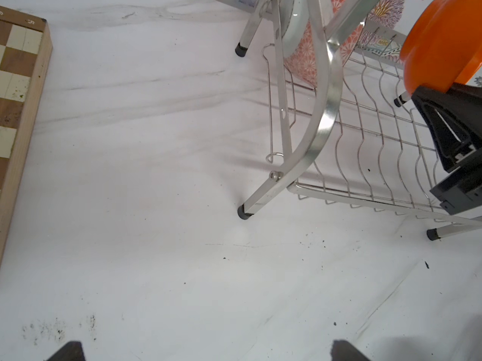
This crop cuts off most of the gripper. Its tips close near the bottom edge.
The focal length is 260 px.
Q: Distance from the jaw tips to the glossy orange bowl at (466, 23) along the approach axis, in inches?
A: roughly 6.8 inches
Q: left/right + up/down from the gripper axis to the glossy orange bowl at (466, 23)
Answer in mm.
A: right by 197 millimetres and up by 121 millimetres
